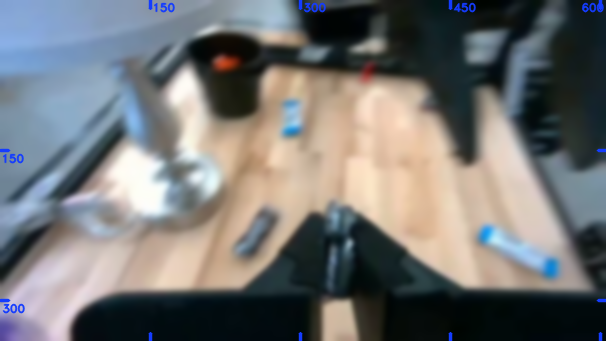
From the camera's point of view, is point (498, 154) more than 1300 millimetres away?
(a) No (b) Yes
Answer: (a) No
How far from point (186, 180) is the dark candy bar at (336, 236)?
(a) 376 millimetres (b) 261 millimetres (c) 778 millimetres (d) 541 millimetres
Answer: (a) 376 millimetres
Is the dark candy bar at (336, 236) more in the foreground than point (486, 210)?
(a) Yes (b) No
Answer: (a) Yes
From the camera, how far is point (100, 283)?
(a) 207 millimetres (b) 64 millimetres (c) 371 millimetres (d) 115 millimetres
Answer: (c) 371 millimetres
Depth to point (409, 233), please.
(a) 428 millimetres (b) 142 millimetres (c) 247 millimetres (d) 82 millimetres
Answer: (a) 428 millimetres
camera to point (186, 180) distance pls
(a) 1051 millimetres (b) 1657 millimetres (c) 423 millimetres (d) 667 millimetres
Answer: (c) 423 millimetres
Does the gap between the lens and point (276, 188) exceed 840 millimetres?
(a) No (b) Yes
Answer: (a) No
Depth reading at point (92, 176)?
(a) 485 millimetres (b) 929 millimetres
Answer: (a) 485 millimetres
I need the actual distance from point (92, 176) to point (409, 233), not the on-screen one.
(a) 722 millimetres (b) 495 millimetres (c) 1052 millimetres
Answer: (b) 495 millimetres
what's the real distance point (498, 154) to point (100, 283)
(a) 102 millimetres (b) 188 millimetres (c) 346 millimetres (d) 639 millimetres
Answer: (d) 639 millimetres
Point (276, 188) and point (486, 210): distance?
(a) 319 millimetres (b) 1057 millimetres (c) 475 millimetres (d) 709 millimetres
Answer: (a) 319 millimetres
